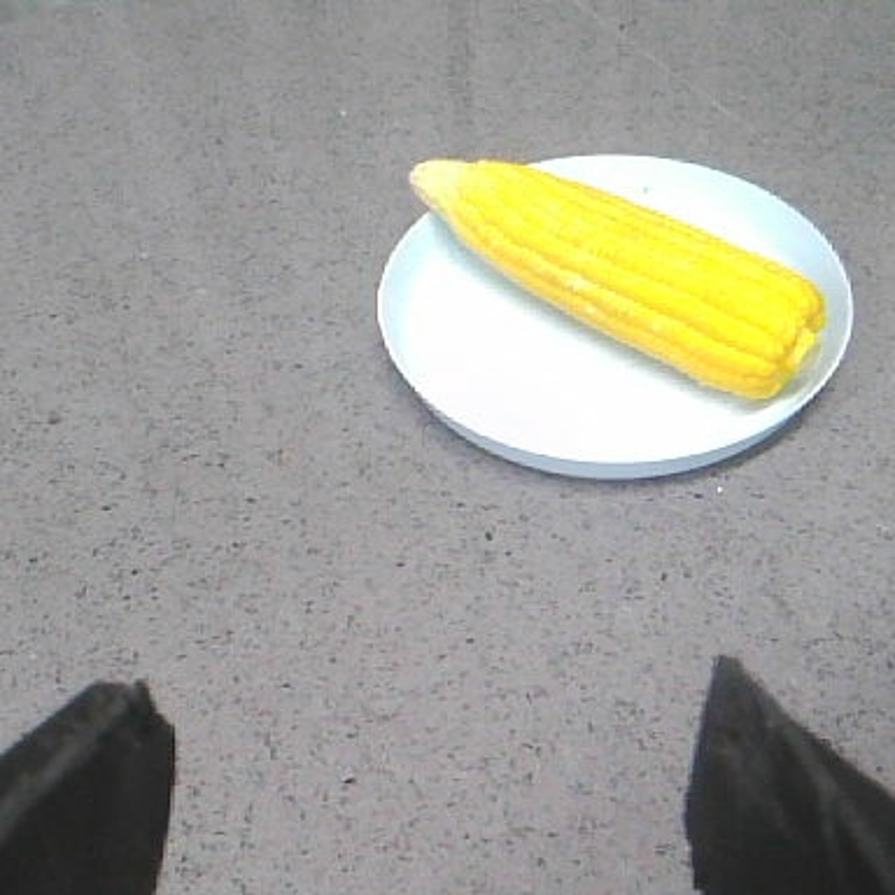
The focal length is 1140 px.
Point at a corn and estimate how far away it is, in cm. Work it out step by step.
Position in the image: (628, 266)
Edge pixels: (585, 325), (637, 205)
Size in the image = √((637 − 585)² + (325 − 205)²) = 131 px
Actual size ≈ 4.9 cm
Depth = focal length × actual size ÷ size in the image = 1140 × 4.9 ÷ 131 = 42.6 cm
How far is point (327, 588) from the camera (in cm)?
39.0
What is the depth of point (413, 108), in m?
0.579
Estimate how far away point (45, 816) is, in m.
0.089
